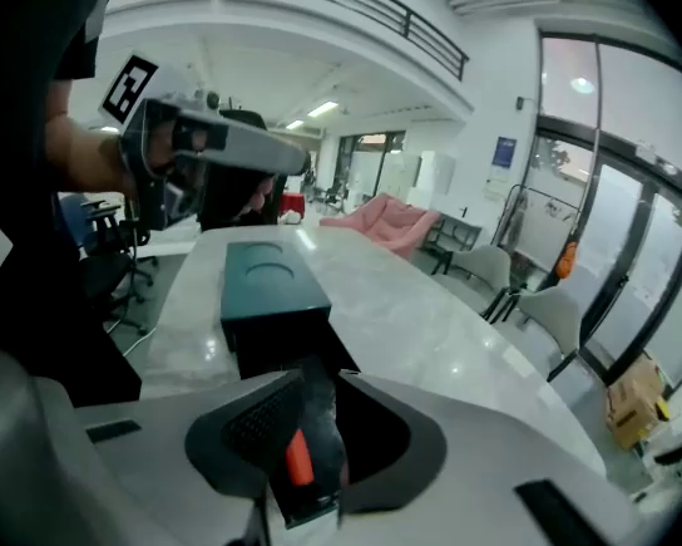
**Work out how far the spot at 426,364 is from the camera's viewpoint.
a: 0.56 m
b: 0.29 m
c: 0.15 m**
b

**In this picture, how far from the camera is the spot at 330,182?
a: 1.16 m
b: 1.96 m
c: 5.54 m
d: 3.29 m**
c

**Check the photo: how much farther is the spot at 434,171 than the spot at 361,369?
a: 2.54 m
b: 4.15 m
c: 6.80 m**
a

**Would you say the spot at 172,240 is behind the spot at 473,219, depth-wise, from the camera's view?
a: Yes
b: No**
b

**How much distance separates the camera from the spot at 161,394?
a: 0.04 m
b: 0.10 m
c: 0.15 m
d: 0.06 m**
c

